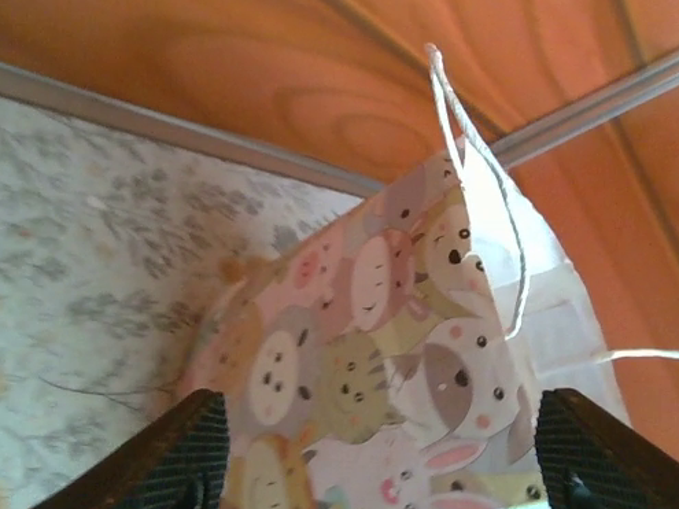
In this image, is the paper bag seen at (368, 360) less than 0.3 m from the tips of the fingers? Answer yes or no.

Yes

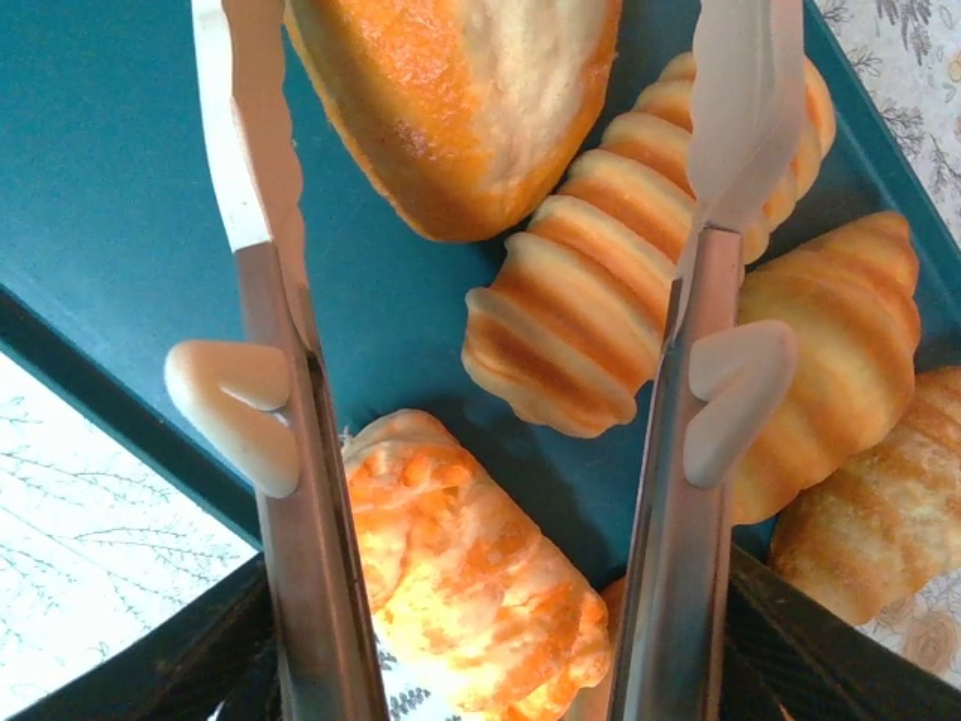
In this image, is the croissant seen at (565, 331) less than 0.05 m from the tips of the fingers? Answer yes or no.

No

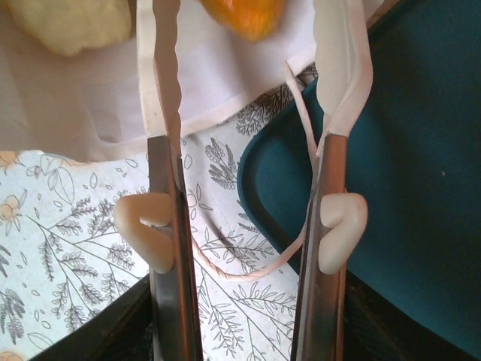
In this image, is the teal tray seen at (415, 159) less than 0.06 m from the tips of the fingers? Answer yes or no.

No

